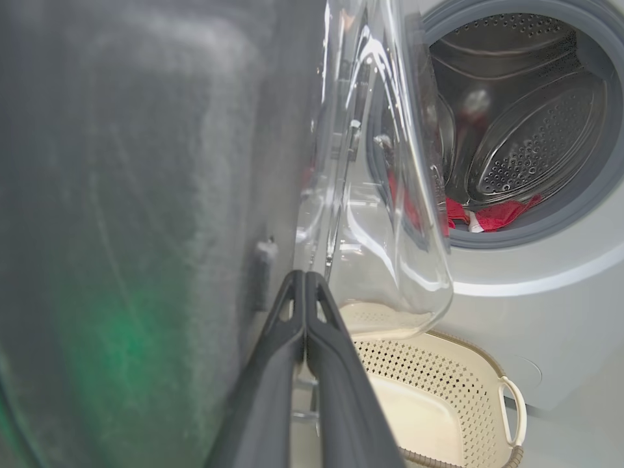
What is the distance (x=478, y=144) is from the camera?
1.600 feet

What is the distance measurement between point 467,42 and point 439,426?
59.4cm

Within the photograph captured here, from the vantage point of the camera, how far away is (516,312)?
497 millimetres

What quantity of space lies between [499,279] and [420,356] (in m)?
0.197

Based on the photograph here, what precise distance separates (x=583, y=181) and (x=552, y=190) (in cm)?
3.6

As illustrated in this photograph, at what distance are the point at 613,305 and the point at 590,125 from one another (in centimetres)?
25.7

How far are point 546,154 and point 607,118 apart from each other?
0.077m

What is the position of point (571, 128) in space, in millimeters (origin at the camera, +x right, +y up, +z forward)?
(327, 134, 398)

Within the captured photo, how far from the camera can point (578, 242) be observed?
1.414ft

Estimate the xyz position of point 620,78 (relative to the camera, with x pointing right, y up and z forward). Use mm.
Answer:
(332, 168, 334)

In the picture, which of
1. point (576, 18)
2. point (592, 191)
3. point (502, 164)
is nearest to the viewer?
point (576, 18)

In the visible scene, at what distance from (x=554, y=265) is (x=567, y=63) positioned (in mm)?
265

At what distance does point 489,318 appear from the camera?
520 millimetres

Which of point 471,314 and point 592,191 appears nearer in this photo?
point 592,191

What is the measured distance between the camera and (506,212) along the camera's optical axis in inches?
18.57

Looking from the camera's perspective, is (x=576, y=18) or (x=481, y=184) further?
(x=481, y=184)

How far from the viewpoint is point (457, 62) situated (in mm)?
436

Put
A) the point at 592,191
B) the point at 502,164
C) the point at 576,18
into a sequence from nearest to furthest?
the point at 576,18 → the point at 592,191 → the point at 502,164

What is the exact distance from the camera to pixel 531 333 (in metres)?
0.504

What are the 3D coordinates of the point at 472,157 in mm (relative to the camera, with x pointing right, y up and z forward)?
(248, 118, 498)

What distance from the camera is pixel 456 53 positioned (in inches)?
16.84

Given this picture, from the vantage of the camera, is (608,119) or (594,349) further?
(594,349)

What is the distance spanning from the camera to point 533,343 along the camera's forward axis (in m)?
0.512
